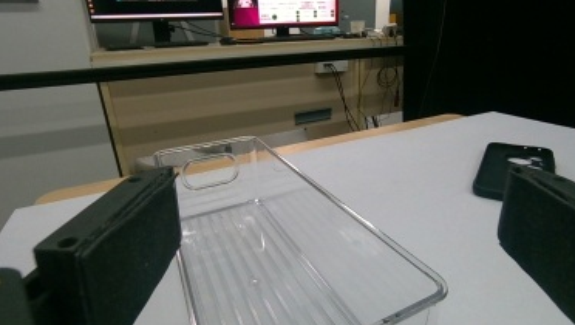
Of the tray at <283, 251> and the point at <320, 79>, which one is farther from the camera? Answer: The point at <320, 79>
Does the point at <33, 234> or the point at <473, 73> sit farther from the camera? Answer: The point at <473, 73>
What is the true 3D distance from the tray at <283, 251> to the point at <473, 73>? Answer: 160.1 centimeters
